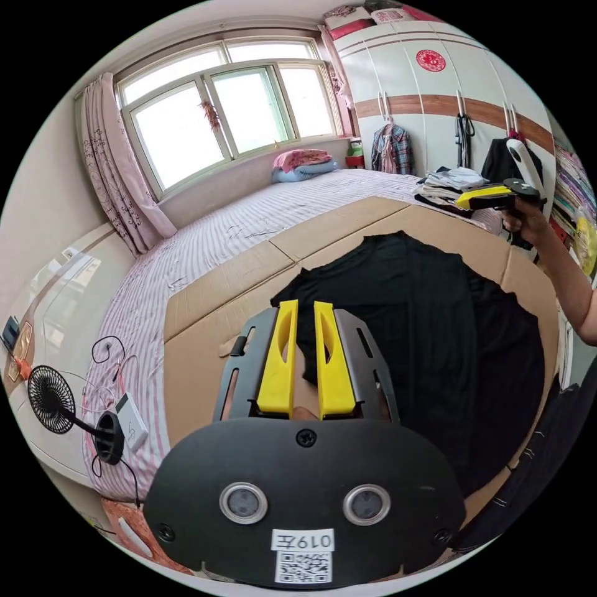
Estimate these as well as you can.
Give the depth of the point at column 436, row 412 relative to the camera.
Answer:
7.5 inches
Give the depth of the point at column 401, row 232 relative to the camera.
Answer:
21.0 inches
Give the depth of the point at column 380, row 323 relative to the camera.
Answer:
13.2 inches
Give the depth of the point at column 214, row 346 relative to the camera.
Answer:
16.7 inches
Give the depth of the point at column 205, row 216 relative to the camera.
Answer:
67.4 inches
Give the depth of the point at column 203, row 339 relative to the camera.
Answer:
17.6 inches
